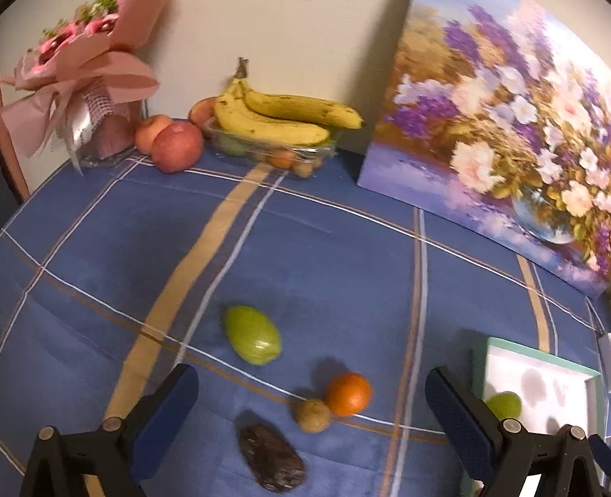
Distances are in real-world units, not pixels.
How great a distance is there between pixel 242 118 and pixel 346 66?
0.174 metres

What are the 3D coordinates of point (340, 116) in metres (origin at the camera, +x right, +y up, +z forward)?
(0.045, 0.177, 0.331)

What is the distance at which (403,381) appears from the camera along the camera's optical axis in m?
0.208

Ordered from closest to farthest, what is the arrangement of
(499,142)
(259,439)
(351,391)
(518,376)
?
(259,439), (351,391), (518,376), (499,142)

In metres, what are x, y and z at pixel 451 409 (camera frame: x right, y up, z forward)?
(0.052, -0.055, 0.074)

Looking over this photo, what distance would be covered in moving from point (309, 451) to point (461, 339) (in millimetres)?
188

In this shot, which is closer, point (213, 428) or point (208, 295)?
point (213, 428)

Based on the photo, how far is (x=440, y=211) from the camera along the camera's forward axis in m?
0.365

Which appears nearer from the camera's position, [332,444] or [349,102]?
[332,444]

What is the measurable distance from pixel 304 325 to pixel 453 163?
0.290 meters

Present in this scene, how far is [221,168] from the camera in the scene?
0.367 metres

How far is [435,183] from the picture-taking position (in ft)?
1.134

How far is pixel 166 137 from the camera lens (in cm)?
32.0

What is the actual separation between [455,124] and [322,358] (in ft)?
1.067

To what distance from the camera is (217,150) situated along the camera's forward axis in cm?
38.4

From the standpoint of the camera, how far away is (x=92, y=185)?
0.323 meters

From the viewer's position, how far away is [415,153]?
13.08 inches

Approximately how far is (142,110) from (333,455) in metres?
0.544

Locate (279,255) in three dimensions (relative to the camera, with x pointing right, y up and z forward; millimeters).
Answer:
(-27, -7, 277)

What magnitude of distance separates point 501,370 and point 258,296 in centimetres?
27.2

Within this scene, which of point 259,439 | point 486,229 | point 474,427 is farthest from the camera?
point 486,229

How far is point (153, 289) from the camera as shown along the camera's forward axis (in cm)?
23.1

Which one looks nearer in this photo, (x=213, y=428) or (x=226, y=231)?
(x=213, y=428)
